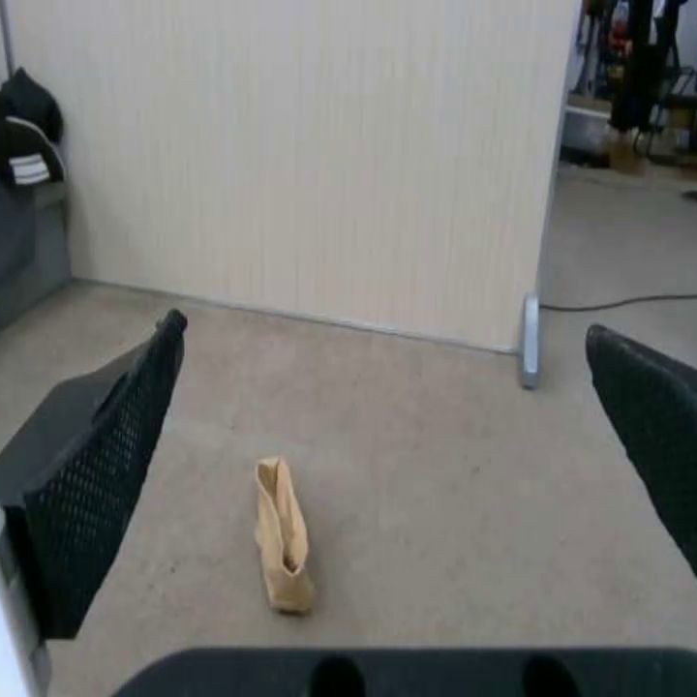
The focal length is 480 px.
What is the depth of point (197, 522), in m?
0.668
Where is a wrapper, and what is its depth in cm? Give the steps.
Position in the image: (282, 536)
Edges: (256, 542), (307, 532)
Size in the image = √((307 - 256)² + (542 - 532)²) = 52 px
True size ≈ 6.9 cm
Depth = focal length × true size / size in the image = 480 × 6.9 / 52 = 63.7 cm
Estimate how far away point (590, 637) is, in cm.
57.0
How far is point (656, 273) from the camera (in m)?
1.671
